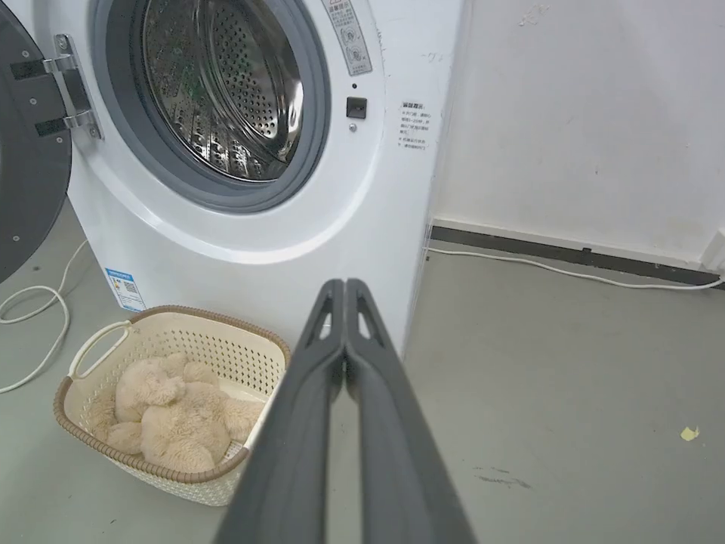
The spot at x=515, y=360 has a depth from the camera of 76.5 centimetres.
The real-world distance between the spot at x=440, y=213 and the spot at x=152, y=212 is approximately 72.3 centimetres.
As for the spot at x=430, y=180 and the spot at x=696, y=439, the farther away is the spot at x=696, y=439.
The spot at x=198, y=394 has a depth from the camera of 53.4 centimetres.
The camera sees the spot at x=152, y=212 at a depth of 58.8 centimetres.
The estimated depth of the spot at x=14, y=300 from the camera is 82.0 centimetres.
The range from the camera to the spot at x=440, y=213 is 103.9 centimetres.
